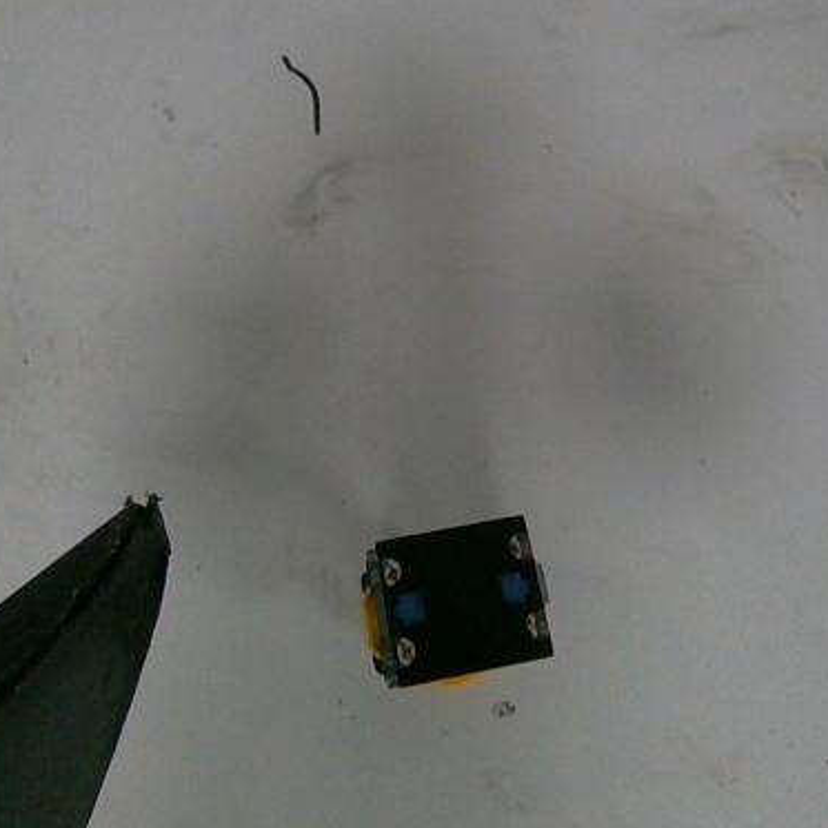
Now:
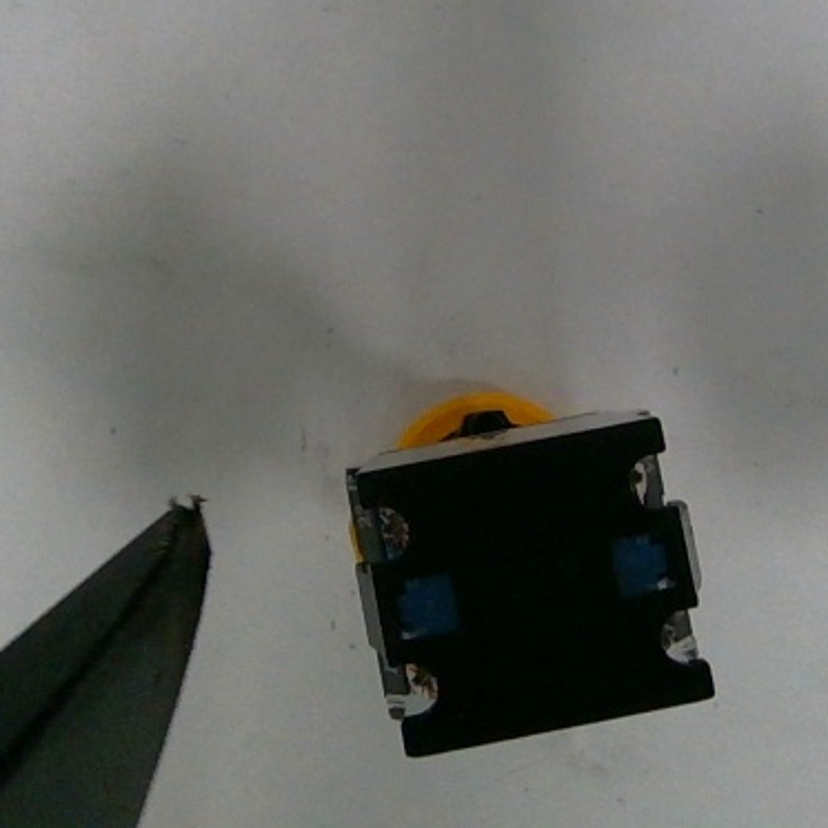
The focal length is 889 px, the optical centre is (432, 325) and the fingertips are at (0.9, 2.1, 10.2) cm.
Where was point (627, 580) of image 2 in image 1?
[508, 595]
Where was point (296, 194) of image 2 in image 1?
[324, 416]
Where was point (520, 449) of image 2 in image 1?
[456, 530]
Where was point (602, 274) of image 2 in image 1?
[515, 465]
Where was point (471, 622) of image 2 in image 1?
[431, 617]
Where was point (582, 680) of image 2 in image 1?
[488, 647]
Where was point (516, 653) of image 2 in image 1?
[454, 632]
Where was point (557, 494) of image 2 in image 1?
[473, 552]
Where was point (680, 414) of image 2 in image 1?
[568, 557]
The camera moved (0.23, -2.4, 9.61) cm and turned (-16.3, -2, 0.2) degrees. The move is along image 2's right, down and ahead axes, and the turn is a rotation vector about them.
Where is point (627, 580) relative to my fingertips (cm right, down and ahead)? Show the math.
In image 1: (508, 595)
Lens distortion: small
Without the rotation = (508, 595) rotated by (16.3, 2, -0.2) degrees = (536, 334)
Disparity in y = 334 - 580 = -246 px
Pixels from centre = 334 - 325 = 9 px
Depth = (focal length * move down - pixels from centre * move ahead) / disparity = (889 * (-2.4) - 9 * 9.61) / (-246) = (-2133.6 - 86.49) / (-246) = -2220.09 / (-246) = 9.0 cm
Right of the camera = (x - centre x) * depth / focal length = (627 - 432) * 9.0 / 889 = 2.0 cm
Down from the camera = (y - centre y) * depth / focal length = (580 - 325) * 9.0 / 889 = 2.6 cm
Offset = (right, down, depth) - fingertips = (2.0, 2.6, 9.0) - (0.9, 2.1, 10.2) = (1.1, 0.5, -1.2) cm
Is that point where the fingertips would close? yes
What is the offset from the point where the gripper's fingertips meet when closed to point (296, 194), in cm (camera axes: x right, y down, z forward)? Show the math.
In image 1: (324, 416)
Lens distortion: small
Without the rotation = (324, 416) rotated by (16.3, 2, -0.2) degrees = (354, 161)
Disparity in x = 354 - 296 = 58 px
Pixels from centre = 354 - 432 = -78 px
Depth = (focal length * move right - pixels from centre * move ahead) / disparity = (889 * 0.23 - (-78) * 9.61) / 58 = (204.47 - (-749.58)) / 58 = 954.05 / 58 = 16.4 cm
Right of the camera = (x - centre x) * depth / focal length = (296 - 432) * 16.4 / 889 = -2.5 cm
Down from the camera = (y - centre y) * depth / focal length = (194 - 325) * 16.4 / 889 = -2.4 cm
Offset = (right, down, depth) - fingertips = (-2.5, -2.4, 16.4) - (0.9, 2.1, 10.2) = (-3.4, -4.5, 6.2) cm
Is that point where the fingertips would close? no
